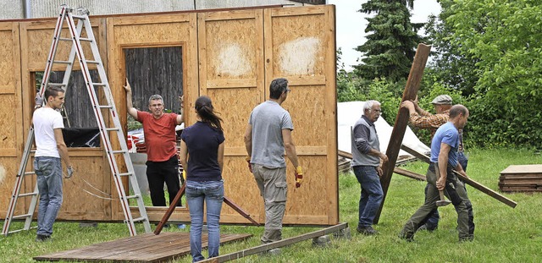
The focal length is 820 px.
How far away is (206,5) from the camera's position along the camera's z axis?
25.3 meters

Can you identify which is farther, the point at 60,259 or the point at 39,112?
the point at 39,112

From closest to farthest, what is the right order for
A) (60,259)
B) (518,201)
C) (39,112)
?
(60,259) < (39,112) < (518,201)

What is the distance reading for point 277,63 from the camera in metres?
10.8

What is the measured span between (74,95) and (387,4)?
2409cm

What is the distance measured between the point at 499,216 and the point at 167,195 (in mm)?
6818

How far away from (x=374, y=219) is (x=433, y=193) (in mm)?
2053

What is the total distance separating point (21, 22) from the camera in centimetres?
1186

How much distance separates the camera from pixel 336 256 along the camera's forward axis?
28.2ft

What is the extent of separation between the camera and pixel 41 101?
10.9 metres

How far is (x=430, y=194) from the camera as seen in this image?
9.62m

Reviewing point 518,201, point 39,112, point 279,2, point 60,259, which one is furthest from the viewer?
point 279,2

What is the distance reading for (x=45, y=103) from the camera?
11.0 meters

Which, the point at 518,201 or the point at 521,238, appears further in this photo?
the point at 518,201

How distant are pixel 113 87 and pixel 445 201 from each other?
16.2 ft

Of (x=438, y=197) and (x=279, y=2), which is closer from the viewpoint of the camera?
(x=438, y=197)

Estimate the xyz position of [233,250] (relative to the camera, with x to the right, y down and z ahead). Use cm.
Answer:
(-42, 135, 923)

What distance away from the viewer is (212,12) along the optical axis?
11.1 metres

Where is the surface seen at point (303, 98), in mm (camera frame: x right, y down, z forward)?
(424, -429, 10648)

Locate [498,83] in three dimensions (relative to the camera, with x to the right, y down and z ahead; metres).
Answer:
(7.65, -1.62, 27.56)

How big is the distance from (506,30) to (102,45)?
2041cm

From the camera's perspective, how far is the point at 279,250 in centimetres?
877

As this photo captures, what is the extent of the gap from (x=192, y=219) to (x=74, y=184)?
4338 mm
